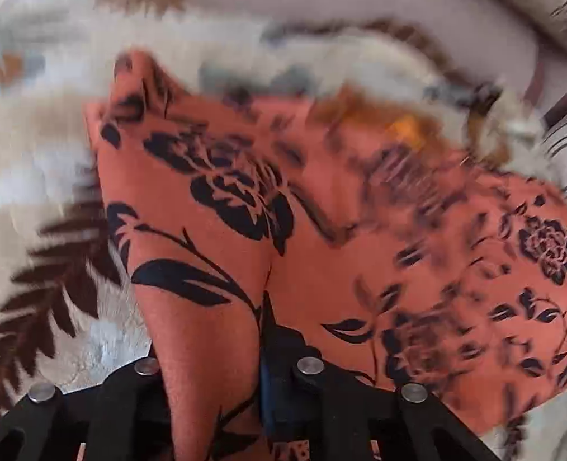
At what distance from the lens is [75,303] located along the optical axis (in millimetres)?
145

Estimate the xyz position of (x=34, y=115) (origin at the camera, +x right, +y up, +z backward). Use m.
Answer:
(-0.157, 0.074, -0.169)

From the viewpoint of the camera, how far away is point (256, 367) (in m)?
0.092

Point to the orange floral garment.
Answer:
[336, 253]

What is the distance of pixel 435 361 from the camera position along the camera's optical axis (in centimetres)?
20.0

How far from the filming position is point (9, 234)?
5.44 inches

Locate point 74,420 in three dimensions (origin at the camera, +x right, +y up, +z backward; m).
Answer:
(-0.046, -0.045, -0.060)

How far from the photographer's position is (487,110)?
438 millimetres

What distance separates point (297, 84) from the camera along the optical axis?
29.5cm

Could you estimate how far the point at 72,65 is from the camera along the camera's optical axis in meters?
0.202

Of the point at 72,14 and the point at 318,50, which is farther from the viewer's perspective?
the point at 318,50

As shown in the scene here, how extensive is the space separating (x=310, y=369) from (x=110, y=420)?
50mm

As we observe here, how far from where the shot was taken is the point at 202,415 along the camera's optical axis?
0.075 m

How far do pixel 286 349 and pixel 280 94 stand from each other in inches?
9.33

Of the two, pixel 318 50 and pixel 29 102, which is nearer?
pixel 29 102

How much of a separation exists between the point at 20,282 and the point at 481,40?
62.7 cm

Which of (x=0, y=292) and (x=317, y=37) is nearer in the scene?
(x=0, y=292)

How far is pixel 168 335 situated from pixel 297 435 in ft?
0.136
